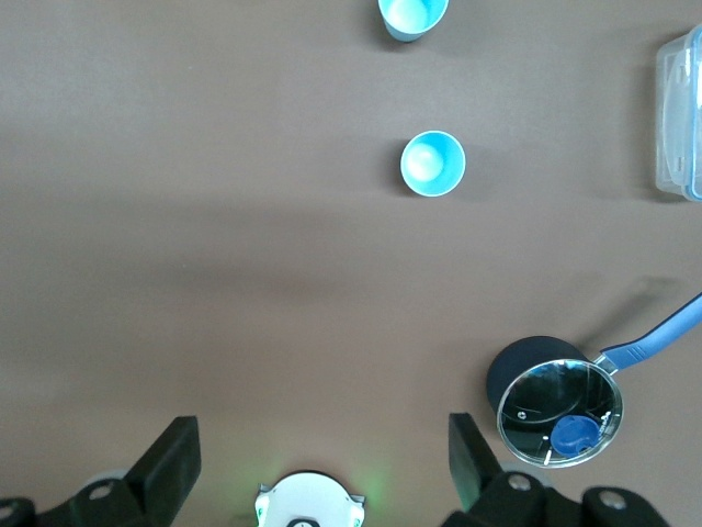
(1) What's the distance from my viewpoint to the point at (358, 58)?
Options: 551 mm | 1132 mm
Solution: 551 mm
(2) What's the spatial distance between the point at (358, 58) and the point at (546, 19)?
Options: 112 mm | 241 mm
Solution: 241 mm
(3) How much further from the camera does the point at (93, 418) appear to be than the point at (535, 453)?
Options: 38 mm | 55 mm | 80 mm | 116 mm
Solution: 116 mm
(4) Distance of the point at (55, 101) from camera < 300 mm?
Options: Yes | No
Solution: No
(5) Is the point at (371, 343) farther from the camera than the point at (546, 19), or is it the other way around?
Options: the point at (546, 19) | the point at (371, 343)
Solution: the point at (371, 343)
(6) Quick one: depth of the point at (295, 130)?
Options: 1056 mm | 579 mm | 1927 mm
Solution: 579 mm
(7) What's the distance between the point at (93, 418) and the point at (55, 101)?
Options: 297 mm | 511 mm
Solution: 511 mm
